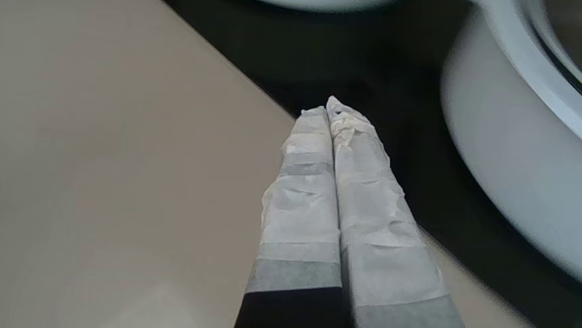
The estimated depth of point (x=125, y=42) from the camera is 40 centimetres.
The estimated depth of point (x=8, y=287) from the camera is 27 centimetres.
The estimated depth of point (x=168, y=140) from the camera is 35 centimetres.
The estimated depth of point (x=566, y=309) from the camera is 31 centimetres.
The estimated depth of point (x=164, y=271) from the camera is 30 centimetres.
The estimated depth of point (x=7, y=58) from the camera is 37 centimetres.
